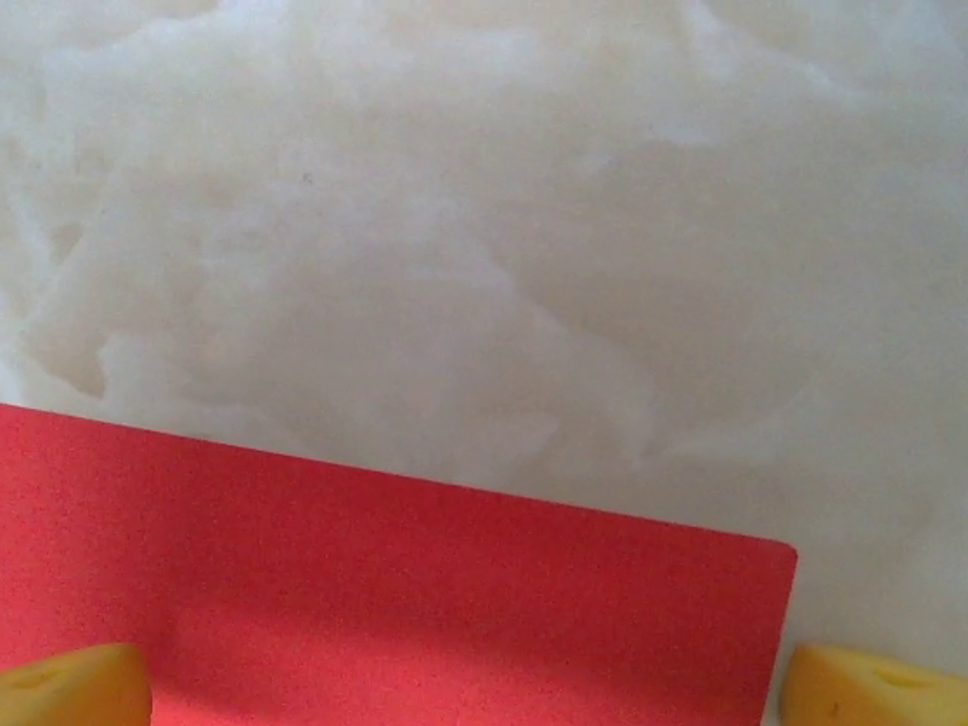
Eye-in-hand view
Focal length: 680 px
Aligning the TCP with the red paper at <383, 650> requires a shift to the left.
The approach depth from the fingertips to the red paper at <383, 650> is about 0.007 metres.
